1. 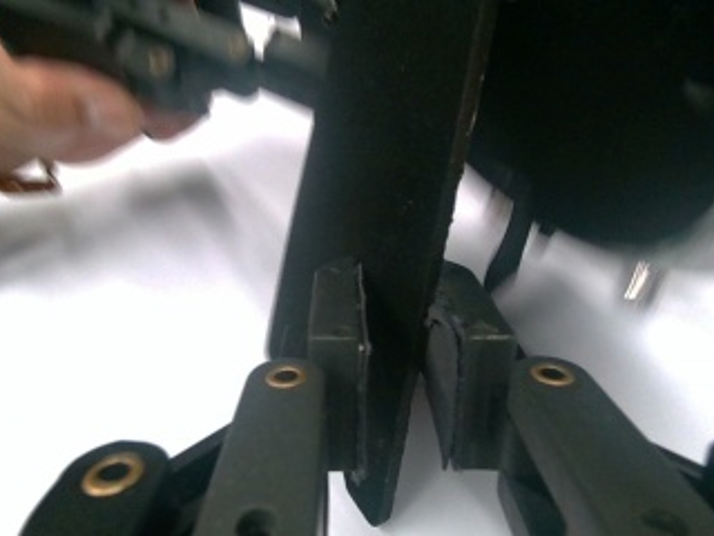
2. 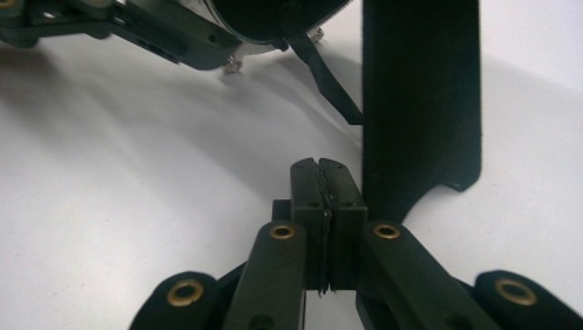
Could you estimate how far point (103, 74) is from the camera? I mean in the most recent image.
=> 16.3 centimeters
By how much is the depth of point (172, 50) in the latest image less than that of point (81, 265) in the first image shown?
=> 12.7 centimeters
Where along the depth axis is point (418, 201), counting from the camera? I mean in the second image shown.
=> 12.6 centimeters
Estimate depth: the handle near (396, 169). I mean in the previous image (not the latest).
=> 8.4 centimeters
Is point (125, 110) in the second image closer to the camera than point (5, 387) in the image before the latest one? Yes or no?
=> Yes
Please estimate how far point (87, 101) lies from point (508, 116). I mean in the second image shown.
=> 22.0 centimeters
